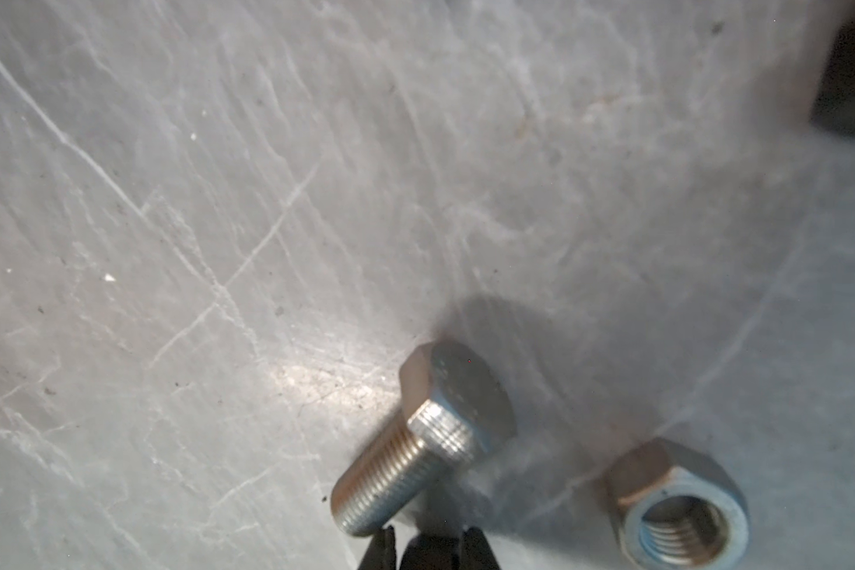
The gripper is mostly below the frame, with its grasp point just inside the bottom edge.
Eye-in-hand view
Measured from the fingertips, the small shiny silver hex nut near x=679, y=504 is 2.3 in away.
